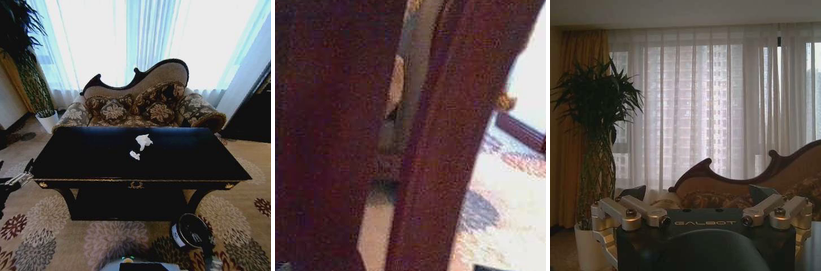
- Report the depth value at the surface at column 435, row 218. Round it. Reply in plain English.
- Along the camera's viewing axis, the surface at column 435, row 218 is 46 cm out.
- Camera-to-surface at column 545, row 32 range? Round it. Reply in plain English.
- The z-distance from the camera to the surface at column 545, row 32 is 222 cm.
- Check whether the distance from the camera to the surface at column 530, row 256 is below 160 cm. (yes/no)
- Yes.
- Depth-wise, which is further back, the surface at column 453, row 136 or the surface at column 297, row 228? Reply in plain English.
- Measured from the camera, the farther of the surface at column 453, row 136 and the surface at column 297, row 228 is the surface at column 297, row 228.
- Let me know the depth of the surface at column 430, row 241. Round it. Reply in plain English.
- The surface at column 430, row 241 has a depth from the camera of 46 cm.
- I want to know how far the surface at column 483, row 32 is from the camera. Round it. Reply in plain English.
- The surface at column 483, row 32 appears at a camera distance of 38 cm.
